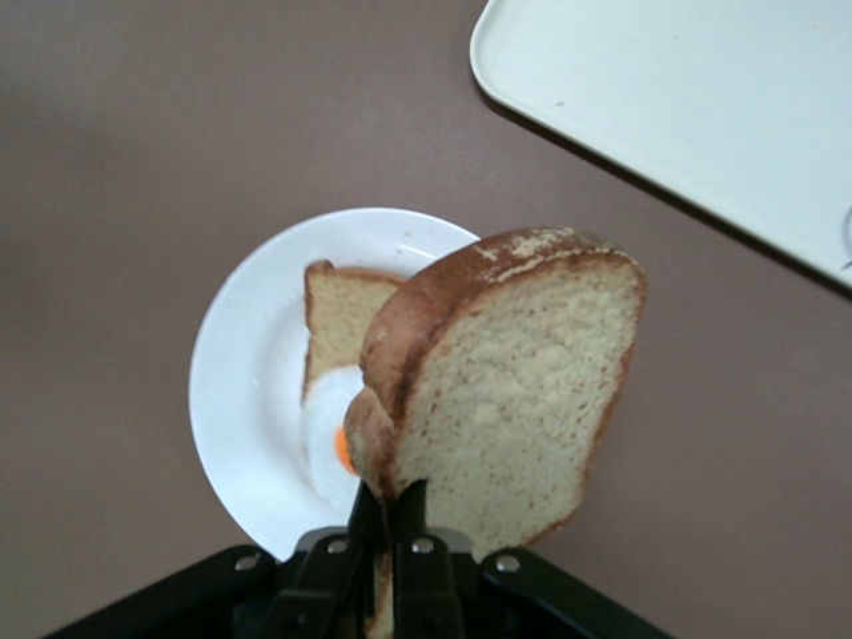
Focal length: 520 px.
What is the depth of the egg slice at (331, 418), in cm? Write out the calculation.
Actual size ≈ 7.9 cm
Opposite edges: (328, 501), (333, 368)
Size in pixels = √((333 − 328)² + (501 − 368)²) = 133 px
Distance = focal length × actual size ÷ size in pixels = 520 × 7.9 ÷ 133 = 30.9 cm
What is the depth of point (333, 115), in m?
0.323
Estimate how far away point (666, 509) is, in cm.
32.2
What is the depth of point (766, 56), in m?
0.309
